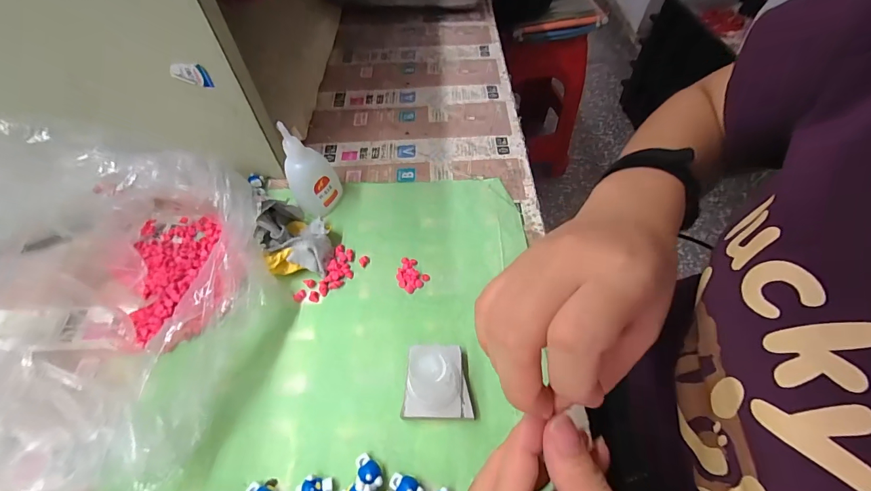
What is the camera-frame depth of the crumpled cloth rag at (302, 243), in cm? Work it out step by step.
Edges: (282, 201), (282, 275)
Actual span across the view ≈ 6.5 cm
Span in pixels = 275 - 201 = 74 px
Focal length ≈ 370 px
Depth = focal length · actual span / span in pixels = 370 · 6.5 / 74 = 32.5 cm
